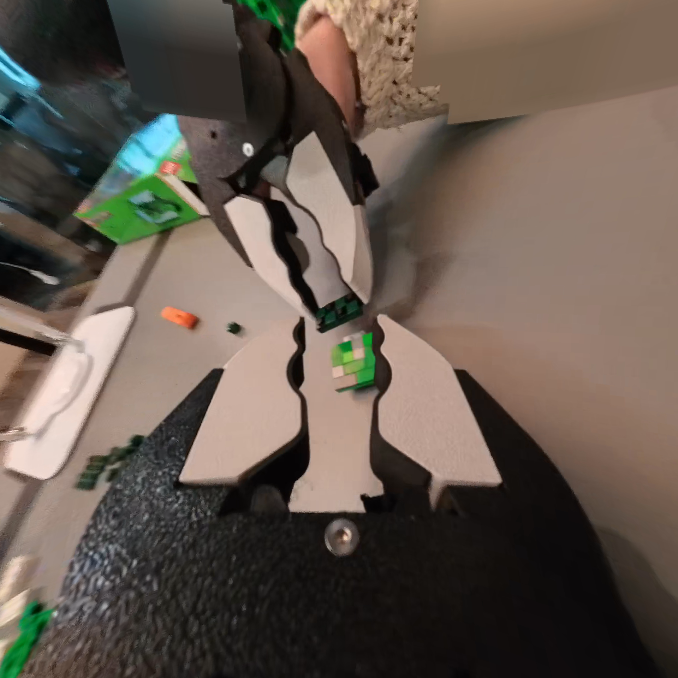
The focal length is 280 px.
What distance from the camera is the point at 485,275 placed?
18.3cm

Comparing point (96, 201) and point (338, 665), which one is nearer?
point (338, 665)

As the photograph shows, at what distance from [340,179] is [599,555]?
160 mm

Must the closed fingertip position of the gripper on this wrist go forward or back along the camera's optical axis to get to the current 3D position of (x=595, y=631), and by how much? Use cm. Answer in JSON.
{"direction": "back", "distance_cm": 10.2}

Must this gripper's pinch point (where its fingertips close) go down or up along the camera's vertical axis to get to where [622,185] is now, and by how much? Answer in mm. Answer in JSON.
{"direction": "up", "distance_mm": 80}

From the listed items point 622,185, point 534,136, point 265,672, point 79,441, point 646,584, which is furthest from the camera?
point 79,441

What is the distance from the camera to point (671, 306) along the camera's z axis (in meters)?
0.133

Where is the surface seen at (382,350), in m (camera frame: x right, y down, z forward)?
(0.016, 0.004, 0.103)

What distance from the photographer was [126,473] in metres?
0.063

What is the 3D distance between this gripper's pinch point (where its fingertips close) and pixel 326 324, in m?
0.036

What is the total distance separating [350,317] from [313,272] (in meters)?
0.103

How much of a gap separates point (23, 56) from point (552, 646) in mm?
184

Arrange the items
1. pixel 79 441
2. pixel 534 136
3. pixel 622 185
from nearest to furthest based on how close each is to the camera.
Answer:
1. pixel 622 185
2. pixel 534 136
3. pixel 79 441

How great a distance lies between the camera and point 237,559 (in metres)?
0.047

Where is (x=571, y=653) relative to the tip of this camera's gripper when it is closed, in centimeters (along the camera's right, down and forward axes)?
(3.1, 5.1, -10.6)

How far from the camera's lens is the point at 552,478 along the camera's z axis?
0.063 meters

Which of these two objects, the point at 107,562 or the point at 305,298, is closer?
the point at 107,562

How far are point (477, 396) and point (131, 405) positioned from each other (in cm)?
35.4

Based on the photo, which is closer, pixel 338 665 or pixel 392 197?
pixel 338 665

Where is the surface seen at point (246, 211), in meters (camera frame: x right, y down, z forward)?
(-0.056, -0.077, 0.171)

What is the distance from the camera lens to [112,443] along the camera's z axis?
29.7 centimetres

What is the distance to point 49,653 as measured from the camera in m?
0.041

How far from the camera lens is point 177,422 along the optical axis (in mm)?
75

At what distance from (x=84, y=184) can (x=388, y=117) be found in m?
3.429

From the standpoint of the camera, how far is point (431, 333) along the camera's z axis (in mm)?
184

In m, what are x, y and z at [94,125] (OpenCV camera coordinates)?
(-2.292, -2.001, 2.670)
